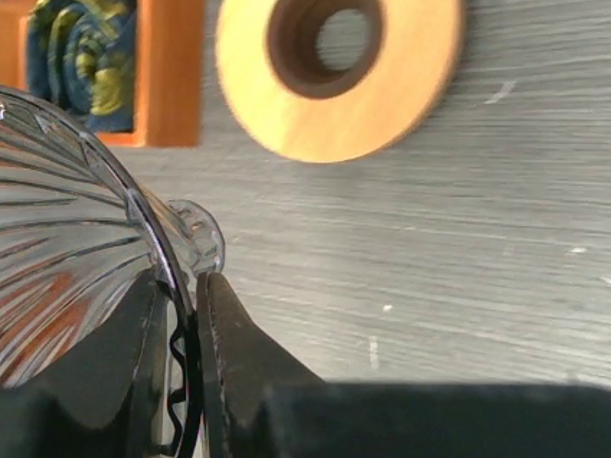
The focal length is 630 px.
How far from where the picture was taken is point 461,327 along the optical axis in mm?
303

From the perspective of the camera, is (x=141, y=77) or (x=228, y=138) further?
(x=228, y=138)

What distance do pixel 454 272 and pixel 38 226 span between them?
7.89 inches

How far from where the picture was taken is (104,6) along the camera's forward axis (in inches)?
12.54

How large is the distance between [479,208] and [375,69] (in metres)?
0.077

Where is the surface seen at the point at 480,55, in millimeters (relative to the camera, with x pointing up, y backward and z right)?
(76, -286, 74)

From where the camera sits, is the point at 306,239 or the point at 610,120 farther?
the point at 306,239

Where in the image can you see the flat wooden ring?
(340,28)

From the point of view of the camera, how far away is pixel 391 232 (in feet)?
1.029

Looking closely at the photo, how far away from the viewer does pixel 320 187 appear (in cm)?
32.9

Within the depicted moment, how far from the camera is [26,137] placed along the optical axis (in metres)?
0.146

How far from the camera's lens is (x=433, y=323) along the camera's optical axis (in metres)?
0.309

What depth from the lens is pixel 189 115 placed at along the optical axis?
352 millimetres

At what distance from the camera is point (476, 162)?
292mm

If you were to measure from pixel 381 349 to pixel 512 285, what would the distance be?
0.231 feet

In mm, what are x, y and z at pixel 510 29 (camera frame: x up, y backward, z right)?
(85, -280, 85)

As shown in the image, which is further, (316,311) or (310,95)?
(316,311)

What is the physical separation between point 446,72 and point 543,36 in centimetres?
4.2
